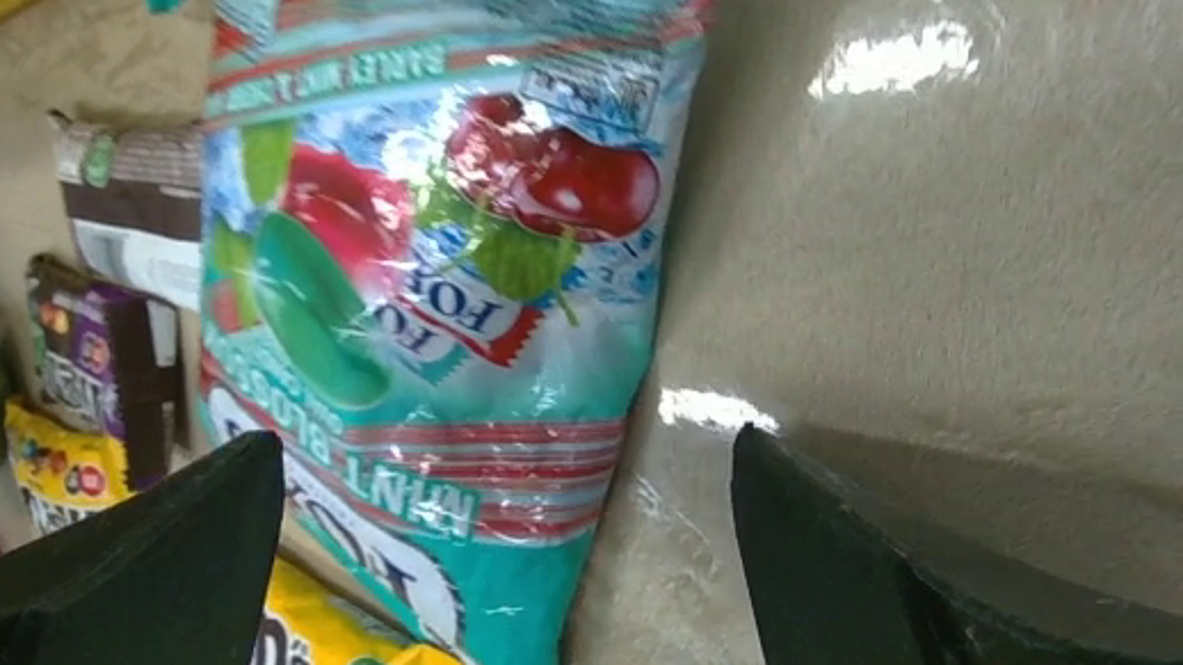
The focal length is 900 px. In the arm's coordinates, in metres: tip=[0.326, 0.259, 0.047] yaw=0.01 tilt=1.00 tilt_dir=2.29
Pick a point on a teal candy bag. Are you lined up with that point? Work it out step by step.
Teal candy bag: pixel (444, 122)
Where the gripper would land if lowered vertically: (590, 425)
Offset right in the image ≈ -0.012 m
Offset up in the image ≈ 0.054 m
Image right, in the arm's axes = (cos(yaw), sin(yaw)) = (cos(0.01), sin(0.01)) = (1.000, 0.010)
Image up, in the arm's axes = (-sin(yaw), cos(yaw)) = (-0.010, 1.000)
Move = offset right × image right + offset up × image up = -0.012 × (1.000, 0.010) + 0.054 × (-0.010, 1.000) = (-0.013, 0.054) m
New position = tip + move = (0.326, 0.259) + (-0.013, 0.054) = (0.313, 0.313) m
Distance to move = √((-0.013)² + 0.054²) = 0.056 m
Lined up (within 0.02 m)? 0.056 ≥ 0.02, so no
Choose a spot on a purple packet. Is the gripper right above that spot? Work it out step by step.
Purple packet: pixel (106, 341)
Where the gripper would land if lowered vertically: (590, 425)
Offset right in the image ≈ -0.203 m
Offset up in the image ≈ -0.009 m, after correcting for the viewing angle (in raw pixels, the point is above the landing spot)
Image right, in the arm's axes = (cos(yaw), sin(yaw)) = (cos(0.01), sin(0.01)) = (1.000, 0.010)
Image up, in the arm's axes = (-sin(yaw), cos(yaw)) = (-0.010, 1.000)
Move = offset right × image right + offset up × image up = -0.203 × (1.000, 0.010) + (-0.009) × (-0.010, 1.000) = (-0.203, -0.011) m
New position = tip + move = (0.326, 0.259) + (-0.203, -0.011) = (0.123, 0.248) m
Distance to move = √((-0.203)² + (-0.011)²) = 0.203 m
Lined up (within 0.02 m)? 0.203 ≥ 0.02, so no
